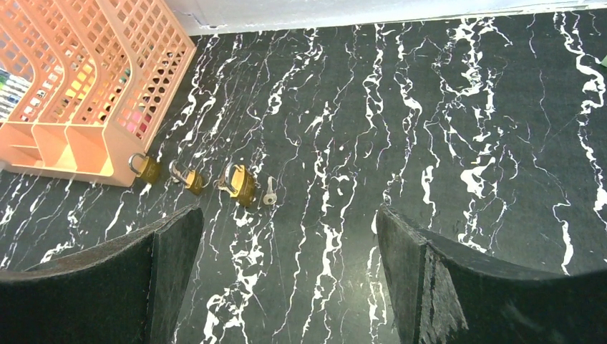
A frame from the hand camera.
Q: State the lateral offset of the silver key near (x=270, y=197) with respect to the gripper tips. Measure in metres.
A: left: 0.037
Q: How far does the arm still need to advance before the fingertips are even with the large padlock near (x=239, y=178)? Measure in metres. Leave out the unit.
A: 0.185
Q: Which way should I jog the tool to line it up with the large padlock near (x=239, y=178), left or right?
A: left
Q: How long is a straight line from the fingertips to the small padlock near (x=148, y=171)? Measure in metres. Leave out the unit.
A: 0.421
Q: Would the silver key near (x=270, y=197) remain out ahead of the end effector after it moves 0.28 meters forward? (yes/no)
A: no
